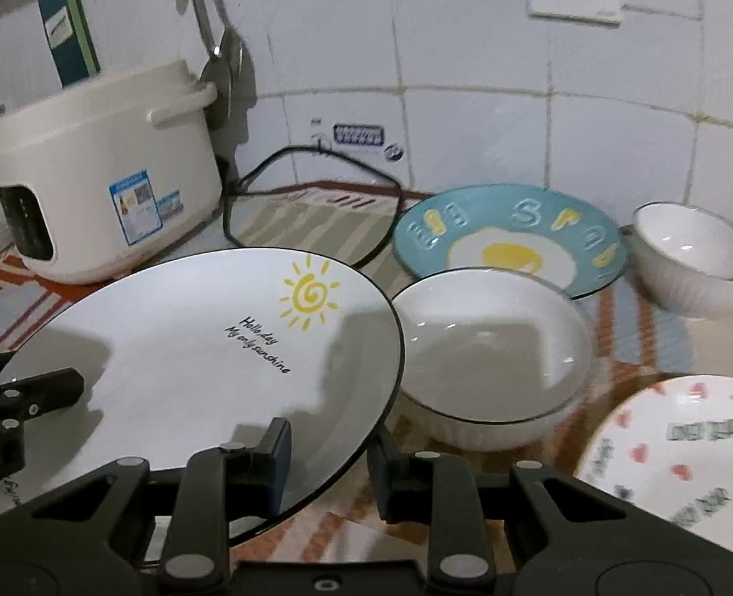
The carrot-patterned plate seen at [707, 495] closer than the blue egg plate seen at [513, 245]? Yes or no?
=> Yes.
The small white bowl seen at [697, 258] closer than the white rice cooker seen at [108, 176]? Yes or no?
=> Yes.
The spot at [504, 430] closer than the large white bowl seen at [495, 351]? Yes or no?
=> Yes.
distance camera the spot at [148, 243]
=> About 43.3 centimeters.
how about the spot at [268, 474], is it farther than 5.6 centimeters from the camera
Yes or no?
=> Yes.
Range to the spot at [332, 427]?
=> About 15.6 centimeters.
